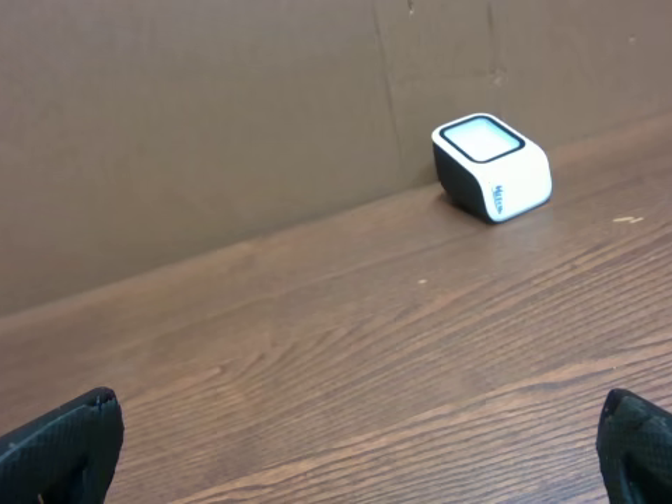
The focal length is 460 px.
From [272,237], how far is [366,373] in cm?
31.0

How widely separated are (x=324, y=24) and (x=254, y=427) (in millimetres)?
457

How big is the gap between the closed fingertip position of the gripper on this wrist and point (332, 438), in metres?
0.231

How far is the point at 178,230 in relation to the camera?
0.639m

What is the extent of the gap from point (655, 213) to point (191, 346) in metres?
0.473

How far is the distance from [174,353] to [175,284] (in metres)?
0.148

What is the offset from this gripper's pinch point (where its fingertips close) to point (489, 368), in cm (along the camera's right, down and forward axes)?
(10.7, 5.0, 22.6)

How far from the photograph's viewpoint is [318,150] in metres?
0.612

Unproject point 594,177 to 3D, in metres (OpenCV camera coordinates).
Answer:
(0.309, -0.090, 0.529)

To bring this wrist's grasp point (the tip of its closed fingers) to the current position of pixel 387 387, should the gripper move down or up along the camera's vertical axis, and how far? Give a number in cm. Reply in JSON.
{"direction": "down", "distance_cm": 6.5}

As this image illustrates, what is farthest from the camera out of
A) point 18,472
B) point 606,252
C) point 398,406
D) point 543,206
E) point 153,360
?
point 543,206

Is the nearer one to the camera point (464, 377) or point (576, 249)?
point (464, 377)

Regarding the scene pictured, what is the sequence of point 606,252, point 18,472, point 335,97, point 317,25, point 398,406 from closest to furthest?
1. point 18,472
2. point 398,406
3. point 606,252
4. point 317,25
5. point 335,97

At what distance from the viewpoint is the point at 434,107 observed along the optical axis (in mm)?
602

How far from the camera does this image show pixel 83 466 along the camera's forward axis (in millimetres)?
85

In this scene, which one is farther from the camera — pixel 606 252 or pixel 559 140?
pixel 559 140

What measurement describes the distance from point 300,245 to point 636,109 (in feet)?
1.711

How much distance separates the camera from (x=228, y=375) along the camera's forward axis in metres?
0.393

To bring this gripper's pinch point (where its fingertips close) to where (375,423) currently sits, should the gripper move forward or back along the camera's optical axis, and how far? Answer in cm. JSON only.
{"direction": "forward", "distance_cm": 21.2}

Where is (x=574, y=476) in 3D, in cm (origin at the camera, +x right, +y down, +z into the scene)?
(12.9, 12.2, 23.9)

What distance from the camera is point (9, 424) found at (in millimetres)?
415

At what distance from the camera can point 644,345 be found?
0.985 feet

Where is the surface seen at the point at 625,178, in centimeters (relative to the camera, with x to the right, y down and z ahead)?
(33.2, -8.4, 50.6)

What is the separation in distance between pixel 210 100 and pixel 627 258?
0.490m

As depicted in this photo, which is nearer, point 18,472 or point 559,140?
point 18,472

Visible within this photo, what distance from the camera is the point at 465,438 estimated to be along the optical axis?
10.96 inches

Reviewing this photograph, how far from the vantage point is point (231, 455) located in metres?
0.317
